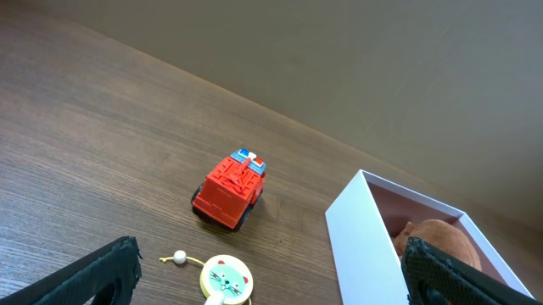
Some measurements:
How far does the hand need to go straight ahead to be even with the brown plush toy at [439, 234]? No need to be exact.
Answer: approx. 19 cm
How far would the fingers have to move in a straight line to touch the red toy truck at [226, 195]? No need to be exact.
Answer: approx. 18 cm
Is the brown plush toy at [439, 234] to the gripper's left or to its right?
Answer: right
How far is the small round yellow toy at [225, 275] from the tool's pointing line, up or down, in the wrist camera image? No need to be exact.
Answer: 14 cm down
You're trying to reach the small round yellow toy at [225, 275]. Move left or right?
Answer: left
How far in the gripper's pointing direction does the small round yellow toy at [225, 275] lie beyond the fingertips? No need to be exact.
Answer: approx. 11 cm
